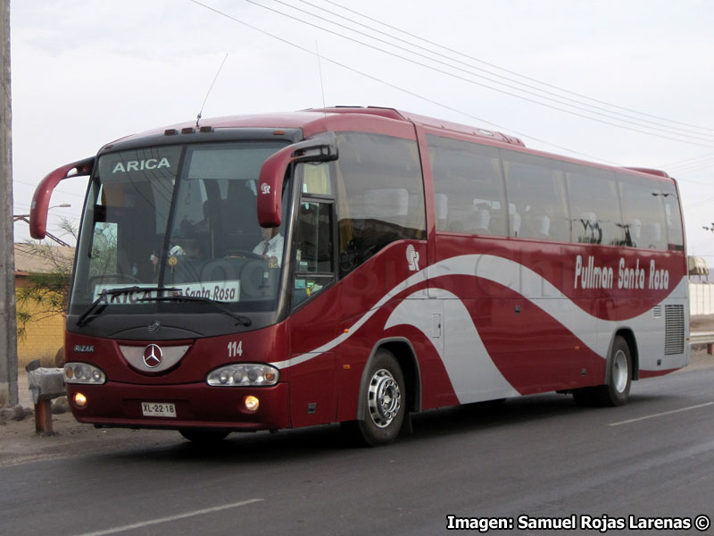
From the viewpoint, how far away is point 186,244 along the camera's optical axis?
991 cm

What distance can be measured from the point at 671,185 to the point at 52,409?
11.4 m

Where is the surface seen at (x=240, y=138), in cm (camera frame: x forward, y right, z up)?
(1016, -114, 127)

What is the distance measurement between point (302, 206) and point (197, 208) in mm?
1012

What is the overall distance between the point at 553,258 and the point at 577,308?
3.46ft

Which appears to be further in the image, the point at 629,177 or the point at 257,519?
the point at 629,177

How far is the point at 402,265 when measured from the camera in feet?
37.7

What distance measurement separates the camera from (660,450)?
10.7 metres

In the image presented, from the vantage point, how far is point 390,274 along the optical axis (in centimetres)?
1127

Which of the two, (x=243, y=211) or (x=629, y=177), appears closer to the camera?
(x=243, y=211)

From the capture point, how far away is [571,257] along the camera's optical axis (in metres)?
15.2

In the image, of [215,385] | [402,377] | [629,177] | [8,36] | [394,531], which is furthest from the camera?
[629,177]

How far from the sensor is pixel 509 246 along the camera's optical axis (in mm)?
13625

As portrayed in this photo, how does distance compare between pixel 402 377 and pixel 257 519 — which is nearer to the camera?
pixel 257 519

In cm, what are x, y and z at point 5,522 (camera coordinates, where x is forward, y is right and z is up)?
(731, -248, -179)

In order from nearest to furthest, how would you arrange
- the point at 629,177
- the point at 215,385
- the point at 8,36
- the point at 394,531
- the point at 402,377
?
the point at 394,531 < the point at 215,385 < the point at 402,377 < the point at 8,36 < the point at 629,177

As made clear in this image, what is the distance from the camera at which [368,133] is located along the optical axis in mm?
11242

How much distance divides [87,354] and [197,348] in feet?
4.32

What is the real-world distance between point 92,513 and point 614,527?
3739mm

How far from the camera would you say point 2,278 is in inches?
550

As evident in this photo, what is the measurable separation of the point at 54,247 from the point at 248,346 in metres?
17.8

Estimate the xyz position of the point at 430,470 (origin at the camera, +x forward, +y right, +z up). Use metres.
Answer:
(9.48, 0.67, -1.85)

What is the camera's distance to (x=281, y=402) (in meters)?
9.60
